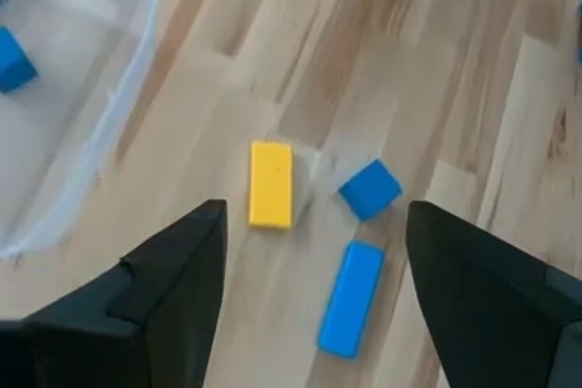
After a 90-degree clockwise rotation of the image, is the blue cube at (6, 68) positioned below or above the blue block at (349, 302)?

Above.

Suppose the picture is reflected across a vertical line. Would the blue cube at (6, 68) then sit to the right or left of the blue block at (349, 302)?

Right.

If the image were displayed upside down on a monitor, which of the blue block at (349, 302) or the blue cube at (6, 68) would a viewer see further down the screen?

The blue cube.

